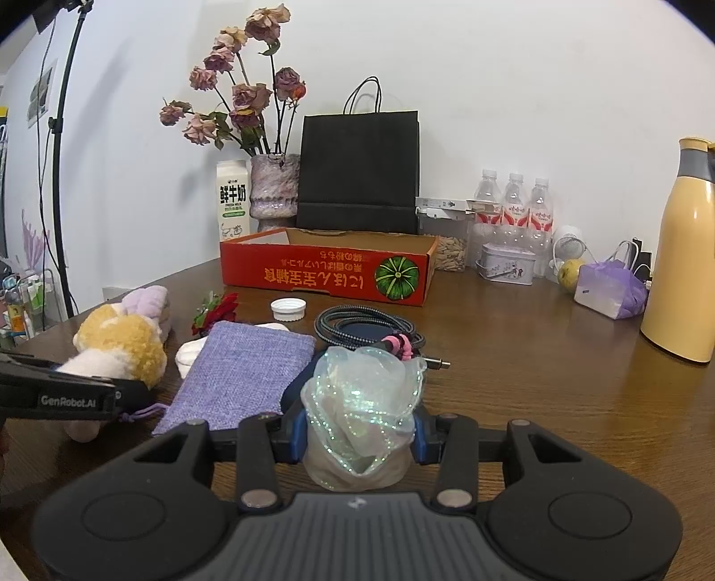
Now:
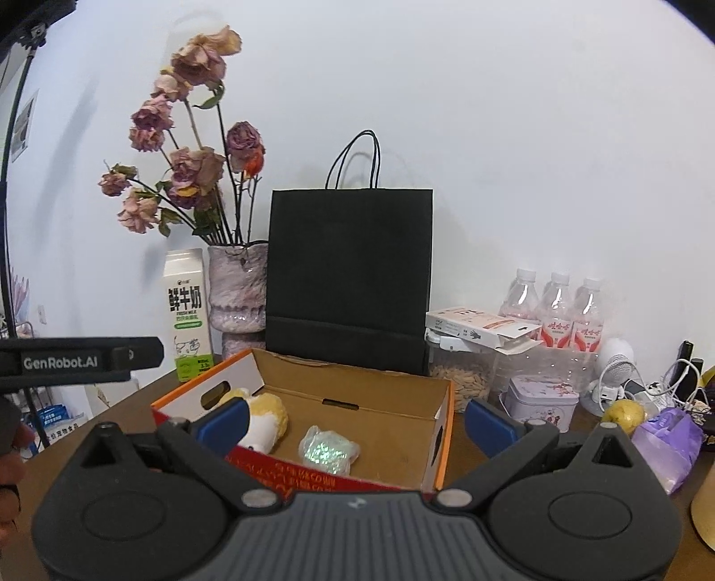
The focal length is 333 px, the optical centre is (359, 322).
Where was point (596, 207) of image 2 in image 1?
[543, 129]
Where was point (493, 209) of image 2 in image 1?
[463, 131]
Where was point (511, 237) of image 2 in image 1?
[477, 149]
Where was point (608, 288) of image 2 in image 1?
[558, 188]
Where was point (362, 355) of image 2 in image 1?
[371, 225]
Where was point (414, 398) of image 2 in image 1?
[410, 252]
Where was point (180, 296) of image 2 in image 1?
[229, 192]
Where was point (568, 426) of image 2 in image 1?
[531, 280]
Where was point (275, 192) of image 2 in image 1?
[306, 117]
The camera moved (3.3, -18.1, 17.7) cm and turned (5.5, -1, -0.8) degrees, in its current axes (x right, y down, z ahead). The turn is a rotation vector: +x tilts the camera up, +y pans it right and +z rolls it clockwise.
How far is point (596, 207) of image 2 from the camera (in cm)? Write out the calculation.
Match in image 1: (543, 129)
Lens distortion: too large to triangulate
Estimated depth: about 43.2 cm
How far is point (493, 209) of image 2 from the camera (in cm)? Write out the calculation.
Match in image 1: (463, 131)
Lens distortion: too large to triangulate
Estimated depth: about 49.0 cm
